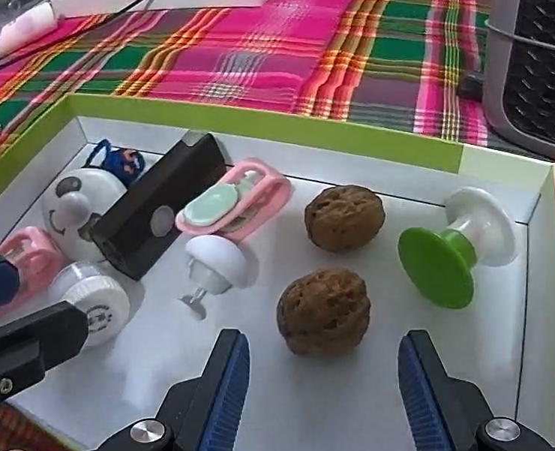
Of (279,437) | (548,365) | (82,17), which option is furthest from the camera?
(82,17)

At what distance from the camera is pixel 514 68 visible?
0.578 feet

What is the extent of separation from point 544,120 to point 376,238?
0.098 metres

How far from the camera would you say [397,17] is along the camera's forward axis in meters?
0.329

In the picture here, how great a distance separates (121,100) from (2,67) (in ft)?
0.817

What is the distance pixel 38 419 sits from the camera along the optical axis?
14.1 cm

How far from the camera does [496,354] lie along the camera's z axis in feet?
0.461

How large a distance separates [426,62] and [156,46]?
19.9cm

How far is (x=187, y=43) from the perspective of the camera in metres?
0.323

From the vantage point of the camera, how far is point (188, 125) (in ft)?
0.681

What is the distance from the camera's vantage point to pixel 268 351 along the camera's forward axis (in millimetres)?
154

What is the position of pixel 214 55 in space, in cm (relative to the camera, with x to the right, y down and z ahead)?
(-4.5, -11.6, 30.2)

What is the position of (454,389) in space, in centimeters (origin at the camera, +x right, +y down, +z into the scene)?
(3.7, 3.5, 8.8)

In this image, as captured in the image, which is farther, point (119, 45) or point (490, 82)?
point (119, 45)

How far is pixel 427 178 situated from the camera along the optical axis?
17.9cm

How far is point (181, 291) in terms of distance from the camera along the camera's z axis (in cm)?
17.4

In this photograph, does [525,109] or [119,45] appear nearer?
[525,109]

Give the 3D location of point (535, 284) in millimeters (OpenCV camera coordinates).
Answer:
(91, 21, 145)

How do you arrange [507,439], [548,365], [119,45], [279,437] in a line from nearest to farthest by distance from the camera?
[507,439] < [548,365] < [279,437] < [119,45]

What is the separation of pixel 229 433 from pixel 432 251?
8.7cm

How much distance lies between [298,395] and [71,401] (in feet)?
0.272

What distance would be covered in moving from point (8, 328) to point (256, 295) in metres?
0.089

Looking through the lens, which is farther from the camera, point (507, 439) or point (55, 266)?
point (55, 266)
